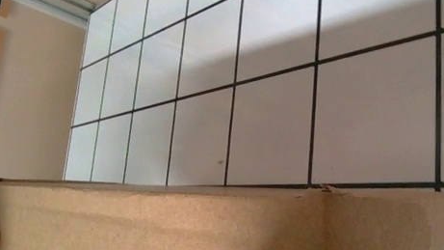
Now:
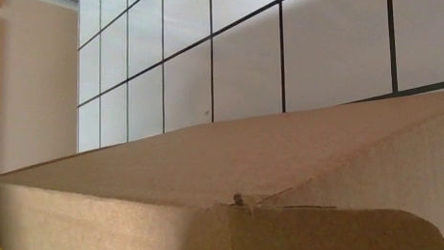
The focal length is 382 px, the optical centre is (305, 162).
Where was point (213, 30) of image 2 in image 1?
[237, 79]
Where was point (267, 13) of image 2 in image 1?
[300, 73]
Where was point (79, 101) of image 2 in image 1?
[73, 122]
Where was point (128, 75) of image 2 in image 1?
[134, 106]
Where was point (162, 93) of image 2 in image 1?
[171, 131]
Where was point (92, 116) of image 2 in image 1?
[87, 140]
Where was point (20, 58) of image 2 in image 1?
[17, 70]
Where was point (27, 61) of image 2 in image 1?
[24, 74]
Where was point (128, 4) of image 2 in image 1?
[144, 34]
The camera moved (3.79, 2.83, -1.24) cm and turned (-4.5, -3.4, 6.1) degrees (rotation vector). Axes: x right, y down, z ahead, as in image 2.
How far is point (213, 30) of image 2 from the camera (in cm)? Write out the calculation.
In image 1: (237, 79)
Lens distortion: small
Corrected for the turn = (237, 79) rotated by (4.5, 3.4, -6.1) degrees = (249, 55)
Parallax in x = 249 - 213 = 36 px
Pixels from centre = 249 - 305 = -56 px
Depth = (focal length * move right - pixels from centre * move ahead) / parallax = (382 * 3.79 - (-56) * (-1.24)) / 36 = (1447.78 - 69.44) / 36 = 1378.34 / 36 = 38.3 cm
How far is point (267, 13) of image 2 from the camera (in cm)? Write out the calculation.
In image 1: (300, 73)
Lens distortion: small
Corrected for the turn = (300, 73) rotated by (4.5, 3.4, -6.1) degrees = (312, 41)
Parallax in x = 312 - 267 = 45 px
Pixels from centre = 312 - 305 = 7 px
Depth = (focal length * move right - pixels from centre * move ahead) / parallax = (382 * 3.79 - 7 * (-1.24)) / 45 = (1447.78 - (-8.68)) / 45 = 1456.46 / 45 = 32.4 cm
